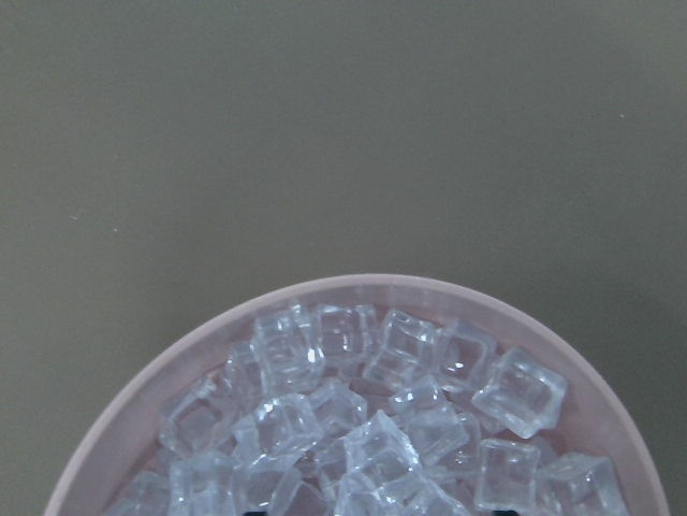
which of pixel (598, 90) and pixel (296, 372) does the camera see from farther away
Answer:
pixel (598, 90)
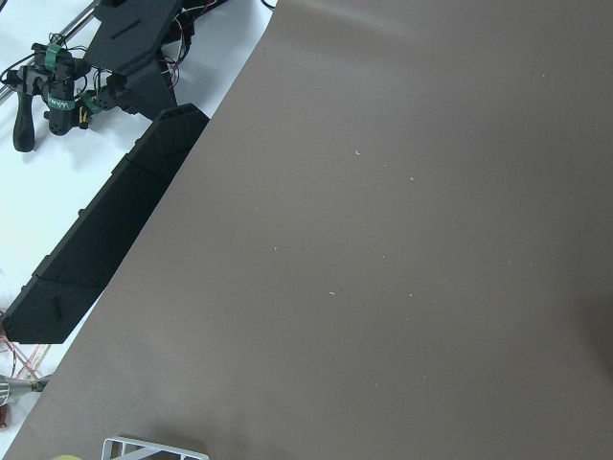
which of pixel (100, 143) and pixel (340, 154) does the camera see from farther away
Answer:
pixel (100, 143)
